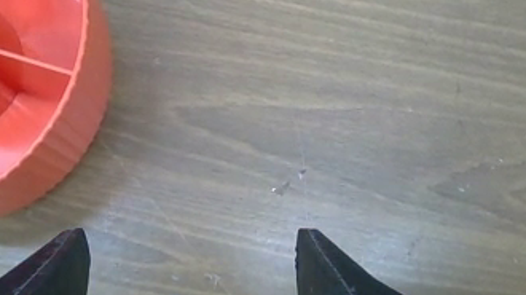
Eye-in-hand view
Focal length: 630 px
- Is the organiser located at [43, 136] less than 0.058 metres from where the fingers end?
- No.
